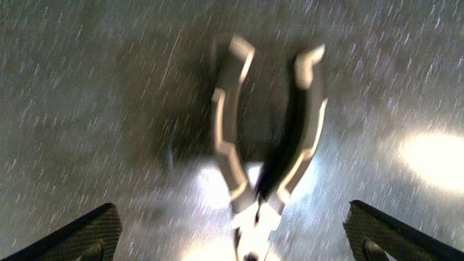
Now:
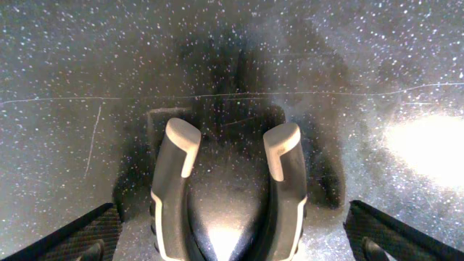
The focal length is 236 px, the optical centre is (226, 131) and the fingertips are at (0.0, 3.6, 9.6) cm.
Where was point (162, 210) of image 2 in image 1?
[225, 99]
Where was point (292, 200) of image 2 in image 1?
[318, 97]
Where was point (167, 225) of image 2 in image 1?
[226, 113]
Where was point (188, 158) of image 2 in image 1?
[247, 63]
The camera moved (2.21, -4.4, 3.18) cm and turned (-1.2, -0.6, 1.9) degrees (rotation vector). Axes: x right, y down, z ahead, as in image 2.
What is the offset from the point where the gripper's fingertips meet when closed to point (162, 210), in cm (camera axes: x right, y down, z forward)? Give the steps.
Match in image 1: (225, 99)
Lens distortion: small
Corrected for the turn = (225, 99) rotated by (1.2, 0.6, -1.9) degrees = (226, 94)
Disparity in y = 94 - 210 = -116 px
Pixels from centre = 94 - 131 = -37 px
Depth = (focal length * move down - pixels from centre * move ahead) / disparity = (236 * (-4.4) - (-37) * 3.18) / (-116) = (-1038.4 - (-117.66)) / (-116) = -920.74 / (-116) = 7.9 cm
Right of the camera = (x - centre x) * depth / focal length = (162 - 226) * 7.9 / 236 = -2.1 cm
Down from the camera = (y - centre y) * depth / focal length = (210 - 131) * 7.9 / 236 = 2.6 cm
Offset = (right, down, depth) - fingertips = (-2.1, 2.6, 7.9) - (0.0, 3.6, 9.6) = (-2.1, -1.0, -1.7) cm
Between the fingers? maybe
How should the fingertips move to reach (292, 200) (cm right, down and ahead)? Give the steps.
Match in image 1: (318, 97)
Lens distortion: small
Corrected for the turn = (318, 97) rotated by (1.2, 0.6, -1.9) degrees = (320, 89)
Disparity in y = 89 - 200 = -111 px
Pixels from centre = 89 - 131 = -42 px
Depth = (focal length * move down - pixels from centre * move ahead) / disparity = (236 * (-4.4) - (-42) * 3.18) / (-111) = (-1038.4 - (-133.56)) / (-111) = -904.84 / (-111) = 8.2 cm
Right of the camera = (x - centre x) * depth / focal length = (292 - 226) * 8.2 / 236 = 2.3 cm
Down from the camera = (y - centre y) * depth / focal length = (200 - 131) * 8.2 / 236 = 2.4 cm
Offset = (right, down, depth) - fingertips = (2.3, 2.4, 8.2) - (0.0, 3.6, 9.6) = (2.3, -1.2, -1.4) cm
Between the fingers? maybe
